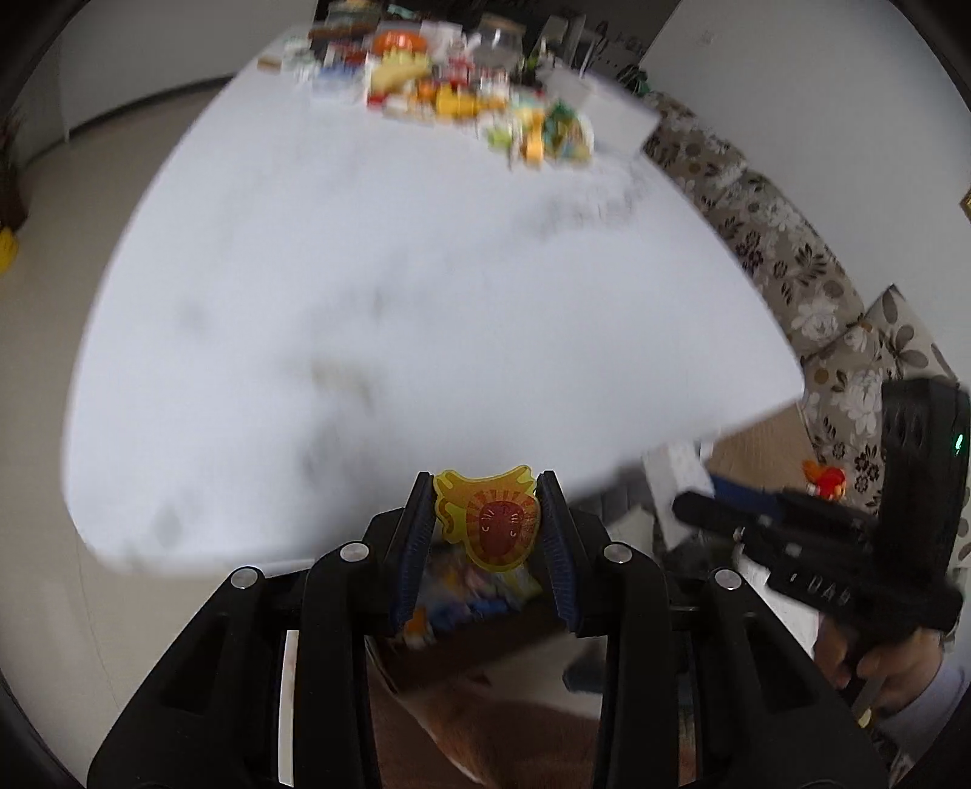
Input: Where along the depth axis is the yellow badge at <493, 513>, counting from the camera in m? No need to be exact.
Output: 0.10 m
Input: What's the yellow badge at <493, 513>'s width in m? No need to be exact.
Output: 0.03 m
